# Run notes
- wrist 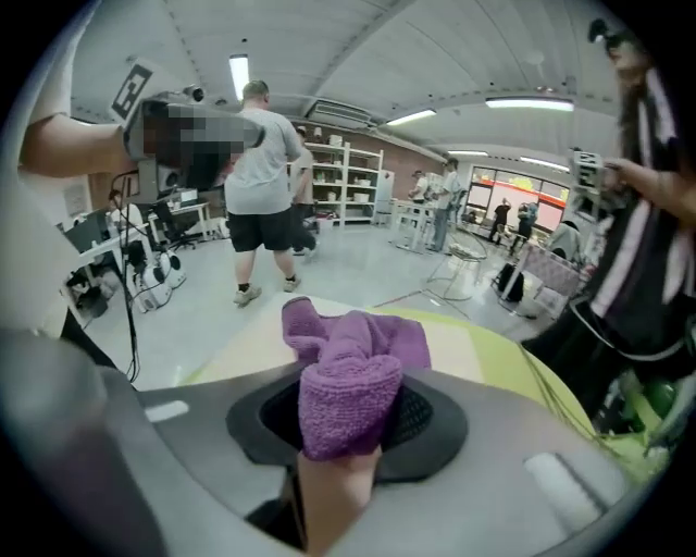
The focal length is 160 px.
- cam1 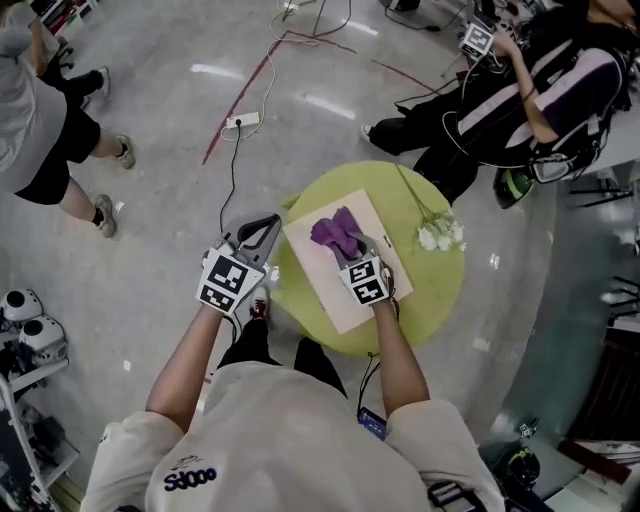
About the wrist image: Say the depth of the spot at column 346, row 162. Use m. 3.20 meters
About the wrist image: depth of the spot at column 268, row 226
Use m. 1.07 meters
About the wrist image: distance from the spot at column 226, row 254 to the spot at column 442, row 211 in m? 3.69 meters
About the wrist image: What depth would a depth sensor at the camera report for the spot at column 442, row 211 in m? 2.53 meters
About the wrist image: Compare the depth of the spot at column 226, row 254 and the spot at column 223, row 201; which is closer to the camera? The spot at column 226, row 254
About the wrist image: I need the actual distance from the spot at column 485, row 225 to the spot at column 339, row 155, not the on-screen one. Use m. 5.10 meters
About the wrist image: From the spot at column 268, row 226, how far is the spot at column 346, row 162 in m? 3.11 meters
